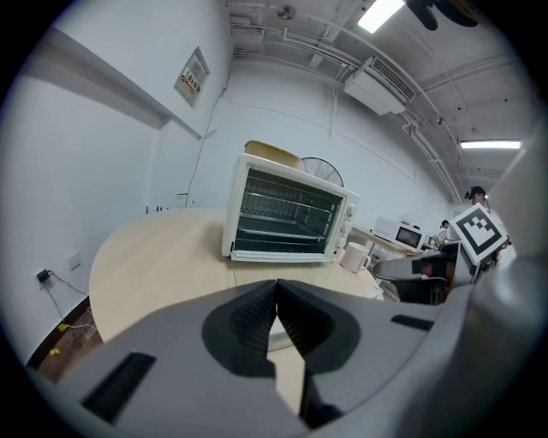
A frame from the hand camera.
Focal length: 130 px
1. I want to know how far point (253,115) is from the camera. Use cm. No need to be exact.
I'd estimate 150cm.
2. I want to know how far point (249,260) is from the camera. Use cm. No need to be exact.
I'd estimate 32cm.
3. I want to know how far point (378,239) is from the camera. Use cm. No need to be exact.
I'd estimate 123cm.
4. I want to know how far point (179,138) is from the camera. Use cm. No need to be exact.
I'd estimate 103cm.
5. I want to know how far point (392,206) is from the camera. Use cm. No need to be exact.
I'd estimate 213cm.
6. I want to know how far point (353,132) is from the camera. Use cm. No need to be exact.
I'd estimate 172cm.
